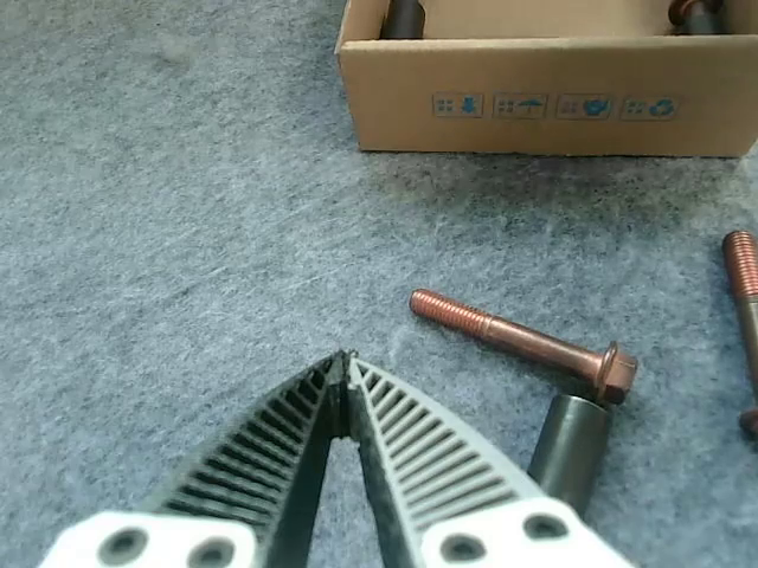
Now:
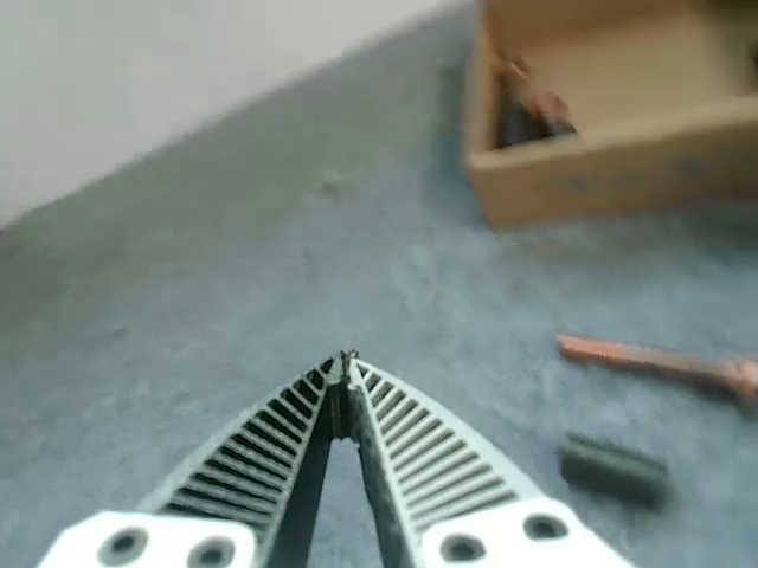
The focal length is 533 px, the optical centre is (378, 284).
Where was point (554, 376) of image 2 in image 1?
[403, 339]
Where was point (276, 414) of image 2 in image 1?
on the gripper
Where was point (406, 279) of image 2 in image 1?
[245, 196]
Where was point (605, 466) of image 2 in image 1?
hidden
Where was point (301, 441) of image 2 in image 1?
on the gripper
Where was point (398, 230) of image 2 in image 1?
[245, 132]
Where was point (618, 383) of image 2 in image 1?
[471, 355]
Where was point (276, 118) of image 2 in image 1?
out of view
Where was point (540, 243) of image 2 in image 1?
[412, 178]
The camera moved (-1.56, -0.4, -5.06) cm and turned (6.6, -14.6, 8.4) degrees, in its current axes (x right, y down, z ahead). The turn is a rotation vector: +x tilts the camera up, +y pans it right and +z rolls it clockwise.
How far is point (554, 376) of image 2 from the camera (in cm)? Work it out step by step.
Match in image 1: (403, 339)
Lens distortion: small
With the camera's turn undone = (403, 339) rotated by (-6.6, 14.6, -8.4) degrees = (559, 391)
Parallax in y = 391 - 376 = 15 px
Pixels from centre = 391 - 284 = 107 px
Depth = (focal length · move down - pixels from centre · move ahead) / parallax = (533 · (-0.4) - 107 · (-5.06)) / 15 = (-213.2 - (-541.42)) / 15 = 328.22 / 15 = 21.9 cm
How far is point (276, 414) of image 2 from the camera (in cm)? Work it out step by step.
Match in image 1: it moves with the camera, so can't triangulate
Depth by eye ≈ 10.6 cm
